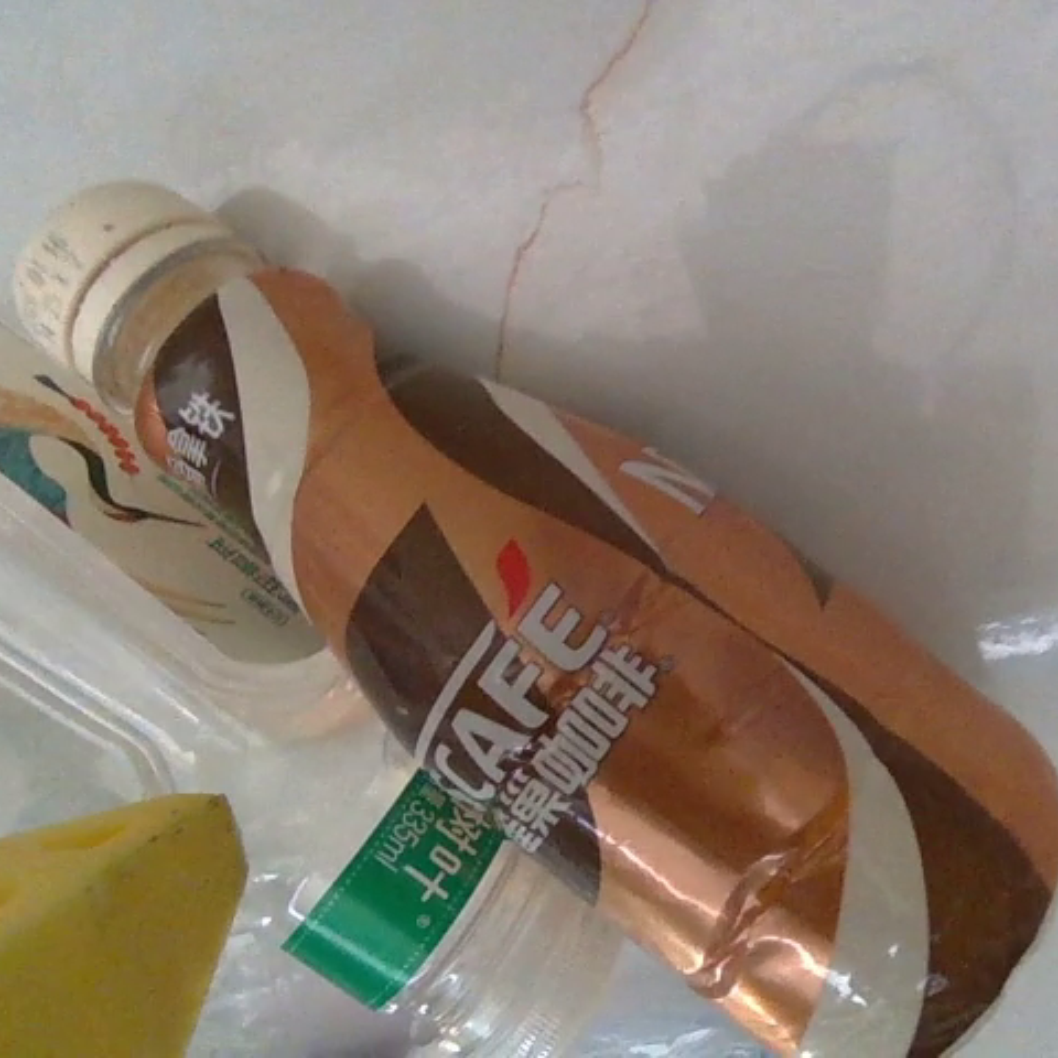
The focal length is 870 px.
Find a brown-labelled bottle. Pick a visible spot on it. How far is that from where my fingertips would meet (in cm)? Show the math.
Where the fingertips would meet: at (667, 838), depth ≈ 9.4 cm
Brown-labelled bottle: at (607, 660), depth ≈ 10.2 cm
Forward = object depth − fingertip depth = 10.2 − 9.4 = 0.8 cm
Right of the fingertips ≈ -0.7 cm
Down from the fingertips ≈ -1.8 cm
Total distance = √(forward² + right² + down²) = √(0.8² + (-0.7)² + (-1.8)²) = 2.1 cm
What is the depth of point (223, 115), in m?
0.140
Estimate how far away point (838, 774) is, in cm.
10.2
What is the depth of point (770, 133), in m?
0.129
